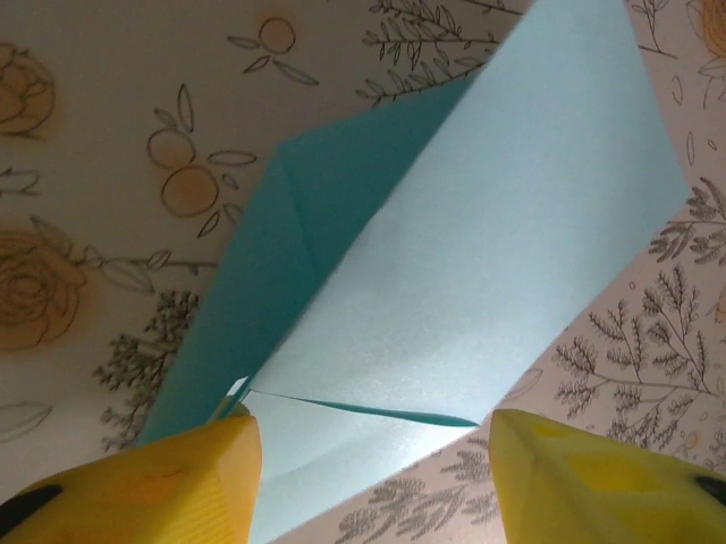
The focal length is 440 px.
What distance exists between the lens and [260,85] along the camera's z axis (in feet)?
0.345

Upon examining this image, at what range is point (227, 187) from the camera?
106mm

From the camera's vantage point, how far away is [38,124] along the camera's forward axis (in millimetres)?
89

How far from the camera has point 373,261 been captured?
0.116m

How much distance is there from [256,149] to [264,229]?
0.020 metres

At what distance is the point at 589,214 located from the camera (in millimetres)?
149

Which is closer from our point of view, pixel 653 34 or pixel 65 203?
pixel 65 203

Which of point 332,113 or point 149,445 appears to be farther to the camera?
point 332,113

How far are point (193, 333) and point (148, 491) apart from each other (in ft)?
0.164

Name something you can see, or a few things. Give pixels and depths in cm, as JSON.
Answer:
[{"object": "paper", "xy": [477, 238], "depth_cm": 12.8}]

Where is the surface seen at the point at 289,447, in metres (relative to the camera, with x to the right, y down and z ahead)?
(-0.021, 0.047, 0.120)

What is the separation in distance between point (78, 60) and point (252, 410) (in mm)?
87

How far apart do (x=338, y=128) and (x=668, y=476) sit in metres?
0.098

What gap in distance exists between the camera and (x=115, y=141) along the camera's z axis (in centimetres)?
9.5

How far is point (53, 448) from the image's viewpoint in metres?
0.102

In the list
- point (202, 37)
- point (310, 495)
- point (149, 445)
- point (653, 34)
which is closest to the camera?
point (149, 445)

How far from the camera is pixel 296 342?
0.112 m

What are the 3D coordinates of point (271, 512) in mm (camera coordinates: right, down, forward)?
(-27, 68, 125)
